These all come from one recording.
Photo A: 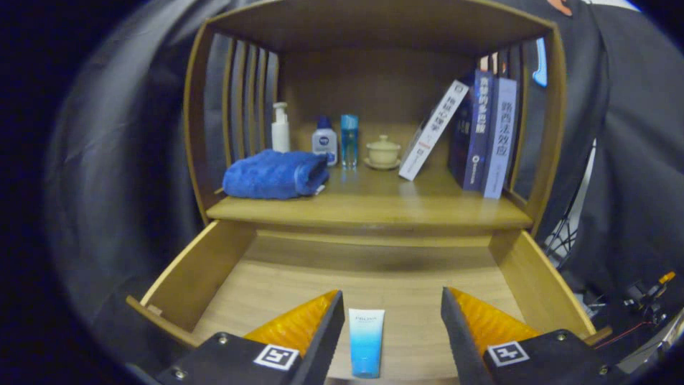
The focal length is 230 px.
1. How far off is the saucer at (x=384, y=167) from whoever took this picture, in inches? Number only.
20
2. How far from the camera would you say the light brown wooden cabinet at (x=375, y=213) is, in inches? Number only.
13
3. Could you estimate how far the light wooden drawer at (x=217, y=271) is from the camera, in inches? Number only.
13
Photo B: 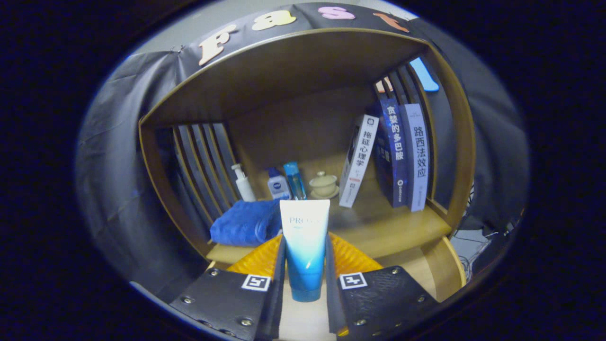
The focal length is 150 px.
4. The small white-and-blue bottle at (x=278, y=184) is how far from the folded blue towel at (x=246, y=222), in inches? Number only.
7
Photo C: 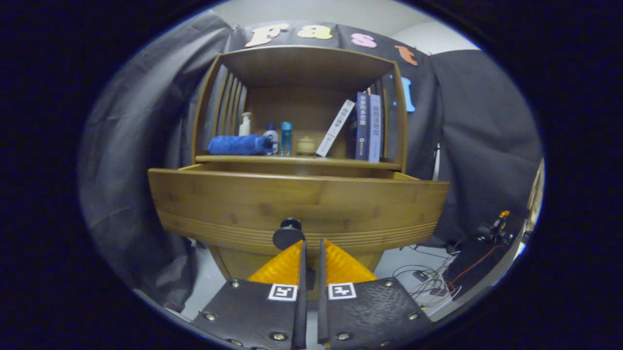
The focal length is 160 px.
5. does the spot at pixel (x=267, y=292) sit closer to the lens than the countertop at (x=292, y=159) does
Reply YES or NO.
YES
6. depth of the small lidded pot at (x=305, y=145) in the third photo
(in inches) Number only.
22
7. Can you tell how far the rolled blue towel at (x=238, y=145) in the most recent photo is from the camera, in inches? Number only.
14
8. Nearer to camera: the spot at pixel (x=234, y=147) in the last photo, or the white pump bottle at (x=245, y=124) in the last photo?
spot at pixel (x=234, y=147) in the last photo
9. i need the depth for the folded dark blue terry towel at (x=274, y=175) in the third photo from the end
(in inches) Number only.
14
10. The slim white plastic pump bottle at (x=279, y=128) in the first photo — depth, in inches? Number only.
20
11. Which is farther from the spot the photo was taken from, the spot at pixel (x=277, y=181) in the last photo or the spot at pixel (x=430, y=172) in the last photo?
spot at pixel (x=430, y=172) in the last photo
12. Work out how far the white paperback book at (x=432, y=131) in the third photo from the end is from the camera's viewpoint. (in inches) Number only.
16
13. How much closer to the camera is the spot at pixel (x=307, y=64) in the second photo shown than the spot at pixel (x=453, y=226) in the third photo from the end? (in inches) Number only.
3
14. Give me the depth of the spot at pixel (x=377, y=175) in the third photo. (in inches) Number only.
16
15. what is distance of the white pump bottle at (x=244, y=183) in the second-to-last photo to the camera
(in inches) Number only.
18
